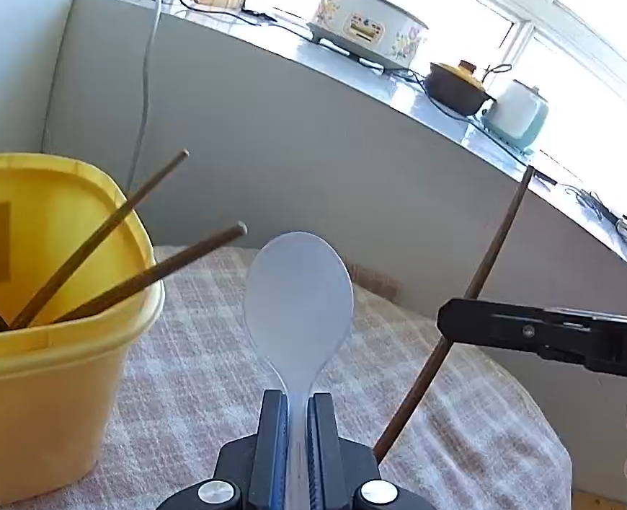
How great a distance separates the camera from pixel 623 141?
1.158m

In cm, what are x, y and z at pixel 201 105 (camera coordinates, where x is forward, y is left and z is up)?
(46.9, 12.3, 17.0)

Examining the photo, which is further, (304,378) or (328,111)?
(328,111)

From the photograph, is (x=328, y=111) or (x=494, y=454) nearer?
(x=494, y=454)

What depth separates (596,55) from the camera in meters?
1.050

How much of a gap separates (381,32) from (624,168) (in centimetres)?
95.5

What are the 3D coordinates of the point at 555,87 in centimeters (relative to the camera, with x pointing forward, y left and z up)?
(113.4, -73.1, 52.0)

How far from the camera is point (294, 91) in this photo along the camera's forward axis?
457mm

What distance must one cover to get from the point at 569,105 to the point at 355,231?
41.91 inches

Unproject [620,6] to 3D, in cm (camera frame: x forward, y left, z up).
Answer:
(95.9, -94.5, 79.0)

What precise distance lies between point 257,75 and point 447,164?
229mm

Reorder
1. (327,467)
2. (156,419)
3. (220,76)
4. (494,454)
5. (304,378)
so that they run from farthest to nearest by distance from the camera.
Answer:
(220,76) → (494,454) → (156,419) → (304,378) → (327,467)

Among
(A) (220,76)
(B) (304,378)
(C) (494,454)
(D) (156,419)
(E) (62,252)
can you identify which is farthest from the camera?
(A) (220,76)

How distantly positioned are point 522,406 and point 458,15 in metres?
1.085

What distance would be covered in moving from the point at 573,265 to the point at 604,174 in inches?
38.49

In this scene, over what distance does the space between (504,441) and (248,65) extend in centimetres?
47.7

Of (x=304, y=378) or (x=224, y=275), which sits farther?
(x=224, y=275)

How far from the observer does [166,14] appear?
0.423m

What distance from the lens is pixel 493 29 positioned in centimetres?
110.1

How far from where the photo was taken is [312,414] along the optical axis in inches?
4.14

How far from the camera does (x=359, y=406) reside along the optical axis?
360 mm

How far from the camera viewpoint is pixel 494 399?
449 mm

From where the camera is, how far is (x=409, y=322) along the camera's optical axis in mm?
512
